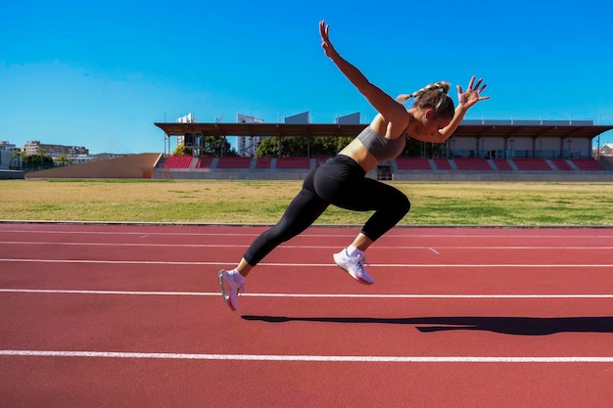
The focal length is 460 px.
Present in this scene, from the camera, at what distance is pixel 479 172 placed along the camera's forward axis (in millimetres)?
55500

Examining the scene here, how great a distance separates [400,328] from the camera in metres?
3.53

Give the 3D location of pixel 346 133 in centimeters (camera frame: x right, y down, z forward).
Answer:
(516, -916, 5928)

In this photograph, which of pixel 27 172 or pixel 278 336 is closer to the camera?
pixel 278 336

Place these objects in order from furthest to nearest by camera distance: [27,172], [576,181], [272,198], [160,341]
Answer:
[27,172] → [576,181] → [272,198] → [160,341]

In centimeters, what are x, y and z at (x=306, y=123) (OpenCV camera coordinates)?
(-6, -983, 5581)

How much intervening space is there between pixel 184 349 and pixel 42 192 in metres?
25.1

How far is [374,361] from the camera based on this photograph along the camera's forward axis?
2.87m

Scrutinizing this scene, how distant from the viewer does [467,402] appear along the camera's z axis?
2.35 m

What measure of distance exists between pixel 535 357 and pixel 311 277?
2.77 m

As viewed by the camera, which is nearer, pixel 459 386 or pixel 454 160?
pixel 459 386

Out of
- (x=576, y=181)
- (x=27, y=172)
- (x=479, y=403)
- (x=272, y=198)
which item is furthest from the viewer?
(x=27, y=172)

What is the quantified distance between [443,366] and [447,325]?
0.86 metres

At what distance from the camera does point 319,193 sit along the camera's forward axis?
3.36 meters

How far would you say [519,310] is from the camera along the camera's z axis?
13.3 ft

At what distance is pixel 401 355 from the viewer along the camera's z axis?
9.77 feet

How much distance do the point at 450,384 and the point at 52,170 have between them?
221 feet

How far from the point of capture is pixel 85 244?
775 centimetres

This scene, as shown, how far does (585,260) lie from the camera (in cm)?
638

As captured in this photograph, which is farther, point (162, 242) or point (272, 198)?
point (272, 198)

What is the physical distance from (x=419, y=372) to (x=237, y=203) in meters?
15.5

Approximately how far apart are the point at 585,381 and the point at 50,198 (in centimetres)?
2122

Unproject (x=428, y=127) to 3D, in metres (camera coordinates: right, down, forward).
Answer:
(0.90, -0.56, 3.37)
